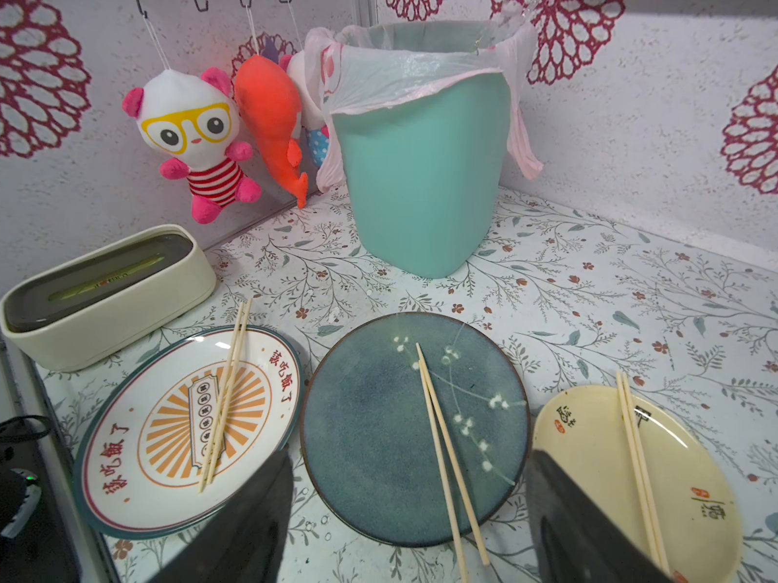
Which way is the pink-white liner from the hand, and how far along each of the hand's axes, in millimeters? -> Left: 10 mm, up: 118 mm and forward: 279 mm
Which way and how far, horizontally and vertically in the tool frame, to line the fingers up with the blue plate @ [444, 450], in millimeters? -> Right: 30 mm and down: 172 mm
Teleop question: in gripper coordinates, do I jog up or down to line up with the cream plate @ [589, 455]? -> Down
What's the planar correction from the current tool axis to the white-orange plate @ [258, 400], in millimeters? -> Left: 163 mm and down: 168 mm
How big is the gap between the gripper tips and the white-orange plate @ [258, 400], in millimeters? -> 304 mm
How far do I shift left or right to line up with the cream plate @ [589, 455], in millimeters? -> Right: 162 mm
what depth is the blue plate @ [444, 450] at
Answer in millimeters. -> 300 mm
